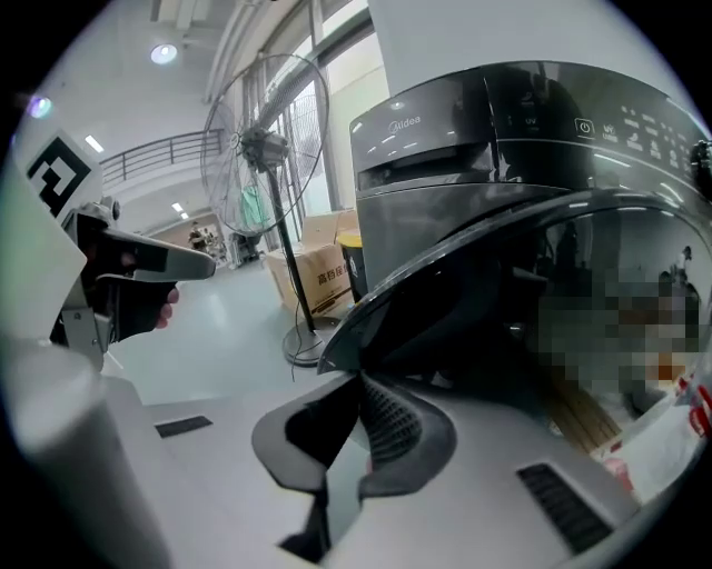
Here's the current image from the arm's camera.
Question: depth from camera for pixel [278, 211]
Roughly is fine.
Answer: Roughly 0.7 m

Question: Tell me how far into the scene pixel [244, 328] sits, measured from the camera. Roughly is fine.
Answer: Roughly 1.3 m

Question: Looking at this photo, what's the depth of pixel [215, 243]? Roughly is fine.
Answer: Roughly 3.4 m

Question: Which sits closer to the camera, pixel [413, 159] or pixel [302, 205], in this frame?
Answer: Pixel [413, 159]

